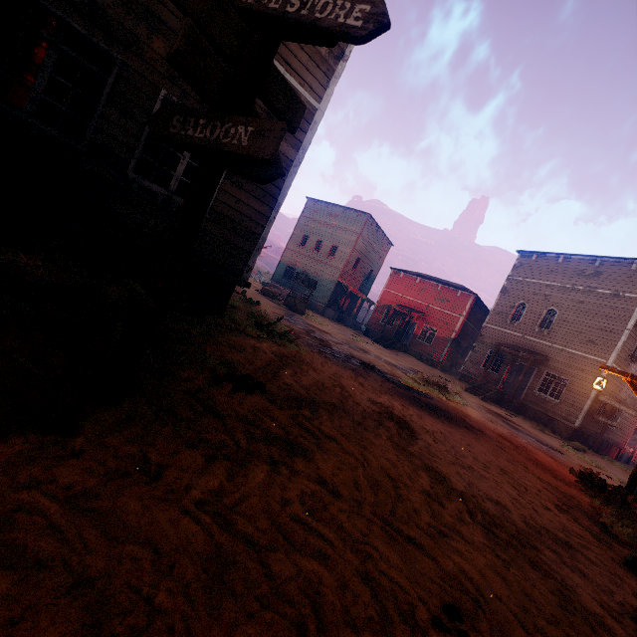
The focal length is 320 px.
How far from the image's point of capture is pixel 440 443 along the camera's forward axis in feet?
17.9

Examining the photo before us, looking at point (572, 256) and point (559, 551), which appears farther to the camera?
point (572, 256)

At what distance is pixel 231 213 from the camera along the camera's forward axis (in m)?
6.44

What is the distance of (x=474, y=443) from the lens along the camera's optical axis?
22.3ft

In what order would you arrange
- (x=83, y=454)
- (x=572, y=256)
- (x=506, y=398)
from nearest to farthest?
1. (x=83, y=454)
2. (x=506, y=398)
3. (x=572, y=256)

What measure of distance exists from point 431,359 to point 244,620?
26.6m

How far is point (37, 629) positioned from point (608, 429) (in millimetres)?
27394

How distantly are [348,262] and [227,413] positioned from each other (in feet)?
99.5

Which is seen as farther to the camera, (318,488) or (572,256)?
(572,256)

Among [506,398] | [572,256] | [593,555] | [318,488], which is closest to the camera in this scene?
[318,488]

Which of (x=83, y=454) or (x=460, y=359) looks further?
(x=460, y=359)

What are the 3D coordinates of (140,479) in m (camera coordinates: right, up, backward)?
(-1.01, -0.92, -1.82)

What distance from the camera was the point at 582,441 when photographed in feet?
62.2

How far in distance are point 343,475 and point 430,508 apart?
991mm

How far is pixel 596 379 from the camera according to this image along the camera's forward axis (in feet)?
28.6

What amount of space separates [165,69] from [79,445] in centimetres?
591

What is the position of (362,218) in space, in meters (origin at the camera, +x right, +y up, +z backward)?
(4.45, 10.04, -31.97)

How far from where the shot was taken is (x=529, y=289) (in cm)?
2278

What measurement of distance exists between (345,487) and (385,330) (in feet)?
91.3

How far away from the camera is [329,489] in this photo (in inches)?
103

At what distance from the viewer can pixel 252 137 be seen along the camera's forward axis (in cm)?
205

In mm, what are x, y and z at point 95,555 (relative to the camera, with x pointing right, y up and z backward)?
(-921, -979, -1313)

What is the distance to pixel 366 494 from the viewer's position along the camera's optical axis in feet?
8.94
